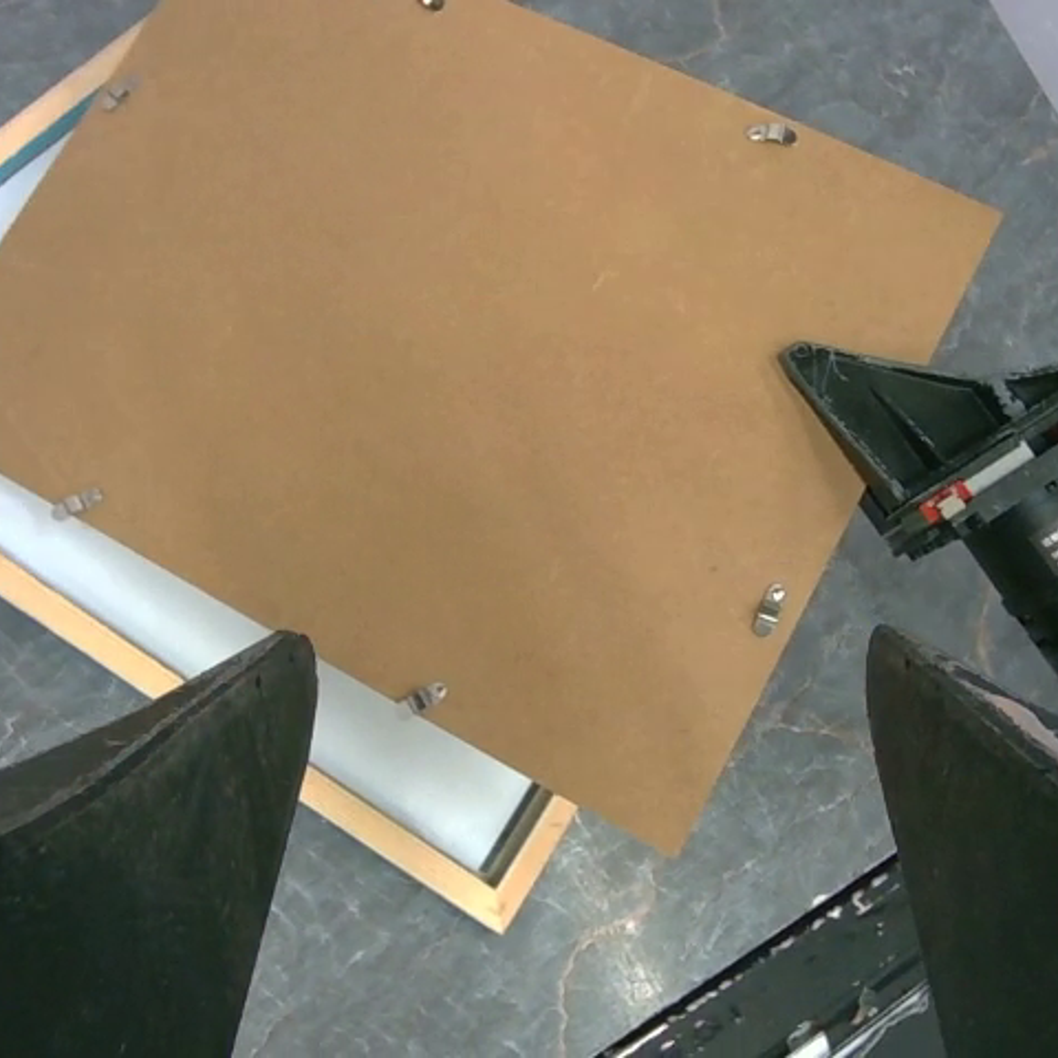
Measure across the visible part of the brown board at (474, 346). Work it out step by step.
Actual span ≈ 39.3 cm
Edges: (73, 138), (836, 534)
Span in pixels = √((836 − 73)² + (534 − 138)²) = 860 px
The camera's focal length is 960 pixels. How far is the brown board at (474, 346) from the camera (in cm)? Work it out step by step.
Depth = focal length × actual span / span in pixels = 960 × 39.3 / 860 = 43.9 cm
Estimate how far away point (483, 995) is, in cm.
45.1
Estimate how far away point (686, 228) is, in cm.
41.0
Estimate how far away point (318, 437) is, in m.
0.41
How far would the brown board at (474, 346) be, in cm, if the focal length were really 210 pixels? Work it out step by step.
Depth = focal length × actual span / span in pixels = 210 × 39.3 / 860 = 9.6 cm
